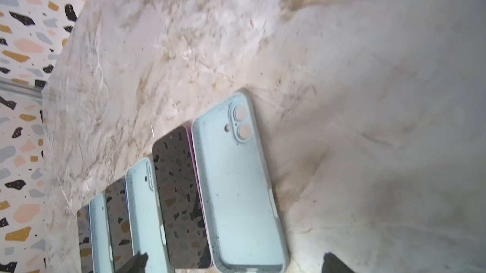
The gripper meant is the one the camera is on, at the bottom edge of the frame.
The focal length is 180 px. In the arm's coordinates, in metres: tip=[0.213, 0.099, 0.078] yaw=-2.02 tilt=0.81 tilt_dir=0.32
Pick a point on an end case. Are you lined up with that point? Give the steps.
End case: pixel (239, 190)
Where the gripper would land if lowered straight down: (279, 231)
Offset right in the image ≈ -0.038 m
Offset up in the image ≈ 0.029 m
Image right, in the arm's axes = (cos(yaw), sin(yaw)) = (cos(-2.02), sin(-2.02)) = (-0.434, -0.901)
Image up, in the arm's axes = (-sin(yaw), cos(yaw)) = (0.901, -0.434)
Move = offset right * image right + offset up * image up = -0.038 * (-0.434, -0.901) + 0.029 * (0.901, -0.434) = (0.043, 0.022) m
Goal = tip + move = (0.213, 0.099) + (0.043, 0.022) = (0.256, 0.121) m
Distance to move = sqrt(0.043^2 + 0.022^2) = 0.048 m
Lined up (within 0.02 m)? 0.048 >= 0.02, so no
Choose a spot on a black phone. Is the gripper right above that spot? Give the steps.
Black phone: pixel (180, 201)
Where the gripper would land if lowered straight down: (279, 231)
Offset right in the image ≈ -0.119 m
Offset up in the image ≈ 0.014 m
Image right, in the arm's axes = (cos(yaw), sin(yaw)) = (cos(-2.02), sin(-2.02)) = (-0.434, -0.901)
Image up, in the arm's axes = (-sin(yaw), cos(yaw)) = (0.901, -0.434)
Move = offset right * image right + offset up * image up = -0.119 * (-0.434, -0.901) + 0.014 * (0.901, -0.434) = (0.064, 0.101) m
Goal = tip + move = (0.213, 0.099) + (0.064, 0.101) = (0.277, 0.200) m
Distance to move = sqrt(0.064^2 + 0.101^2) = 0.120 m
Lined up (within 0.02 m)? 0.120 >= 0.02, so no
